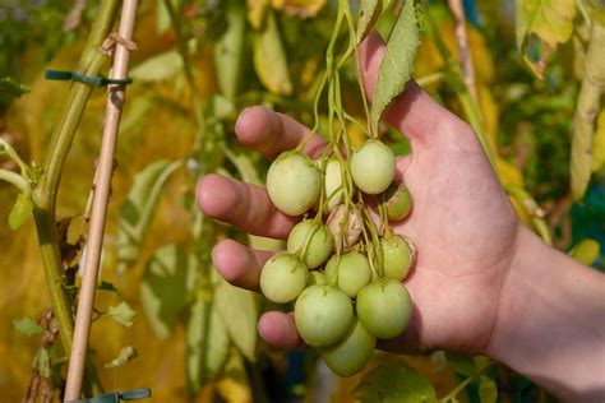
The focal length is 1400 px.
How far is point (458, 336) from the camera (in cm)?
78.5
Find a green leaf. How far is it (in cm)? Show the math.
Pixel: (141, 209)
Endpoints: (118, 271), (162, 160)
Size in the image = sqrt((162 - 118)**2 + (271 - 160)**2) = 119 px
Physical size ~ 7.9 cm
Distance from the camera = focal length * physical size / size in the image = 1400 * 7.9 / 119 = 92.9 cm
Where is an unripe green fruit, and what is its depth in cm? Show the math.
Pixel: (294, 183)
Endpoints: (291, 152), (295, 214)
Size in the image = sqrt((295 - 291)**2 + (214 - 152)**2) = 62 px
Physical size ~ 3.1 cm
Distance from the camera = focal length * physical size / size in the image = 1400 * 3.1 / 62 = 70.0 cm
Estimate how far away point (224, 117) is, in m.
0.95
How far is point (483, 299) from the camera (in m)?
0.79
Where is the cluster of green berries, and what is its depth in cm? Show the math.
Pixel: (342, 253)
Endpoints: (332, 156), (350, 375)
Size in the image = sqrt((350 - 332)**2 + (375 - 156)**2) = 220 px
Physical size ~ 10.8 cm
Distance from the camera = focal length * physical size / size in the image = 1400 * 10.8 / 220 = 68.7 cm
